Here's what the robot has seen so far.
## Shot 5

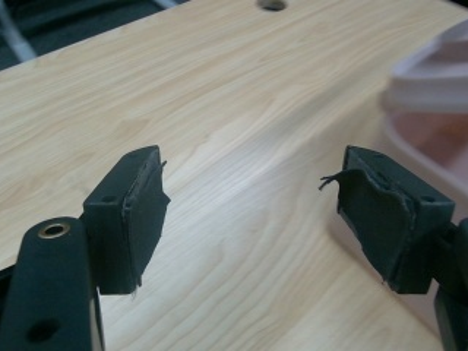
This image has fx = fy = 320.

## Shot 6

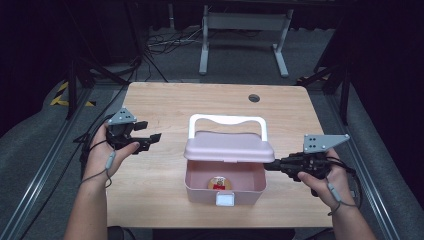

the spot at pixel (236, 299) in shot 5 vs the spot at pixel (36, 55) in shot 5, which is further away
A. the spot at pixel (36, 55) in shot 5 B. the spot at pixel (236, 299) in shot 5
A. the spot at pixel (36, 55) in shot 5
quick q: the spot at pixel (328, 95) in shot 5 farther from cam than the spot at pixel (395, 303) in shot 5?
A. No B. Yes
B. Yes
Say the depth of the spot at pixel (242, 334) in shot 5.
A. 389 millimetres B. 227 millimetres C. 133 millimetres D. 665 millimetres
B. 227 millimetres
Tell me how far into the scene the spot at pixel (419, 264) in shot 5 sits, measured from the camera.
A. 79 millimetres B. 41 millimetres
A. 79 millimetres
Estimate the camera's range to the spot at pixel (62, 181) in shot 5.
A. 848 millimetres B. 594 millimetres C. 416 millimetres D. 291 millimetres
D. 291 millimetres
